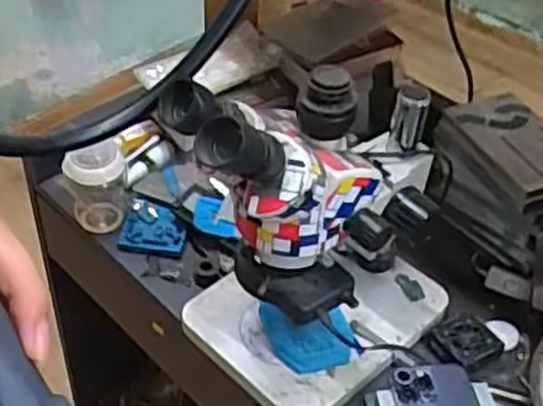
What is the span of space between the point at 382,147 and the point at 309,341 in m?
0.21

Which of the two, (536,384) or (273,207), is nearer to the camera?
(273,207)

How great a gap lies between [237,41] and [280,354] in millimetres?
470

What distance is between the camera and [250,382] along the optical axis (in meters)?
0.79

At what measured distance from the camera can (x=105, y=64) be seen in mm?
2282

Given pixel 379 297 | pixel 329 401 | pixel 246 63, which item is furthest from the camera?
pixel 246 63

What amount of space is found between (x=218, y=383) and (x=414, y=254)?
0.28 metres

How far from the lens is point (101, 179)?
89.7cm

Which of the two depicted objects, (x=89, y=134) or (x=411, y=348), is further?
(x=411, y=348)

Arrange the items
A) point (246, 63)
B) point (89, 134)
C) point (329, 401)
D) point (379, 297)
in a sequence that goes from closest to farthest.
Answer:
point (89, 134) < point (329, 401) < point (379, 297) < point (246, 63)

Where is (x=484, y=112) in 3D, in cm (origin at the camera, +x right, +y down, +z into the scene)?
(24.6, -10.4, 93.6)

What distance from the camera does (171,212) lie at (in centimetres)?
95.6

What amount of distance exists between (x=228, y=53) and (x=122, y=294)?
36.5 cm

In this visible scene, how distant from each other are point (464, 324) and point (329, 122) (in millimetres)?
320

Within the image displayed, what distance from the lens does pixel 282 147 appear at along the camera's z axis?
0.60 metres

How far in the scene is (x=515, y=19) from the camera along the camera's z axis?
238.7cm

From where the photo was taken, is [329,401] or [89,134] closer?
[89,134]

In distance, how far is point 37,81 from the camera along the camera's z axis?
2193mm

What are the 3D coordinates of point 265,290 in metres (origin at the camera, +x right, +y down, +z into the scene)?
(-0.006, 0.084, 0.734)

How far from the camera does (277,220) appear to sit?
644 mm

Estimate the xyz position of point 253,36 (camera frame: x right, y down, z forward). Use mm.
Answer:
(-26, -222, 1052)

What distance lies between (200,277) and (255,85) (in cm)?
27.9

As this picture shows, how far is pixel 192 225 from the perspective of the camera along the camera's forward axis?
932 millimetres
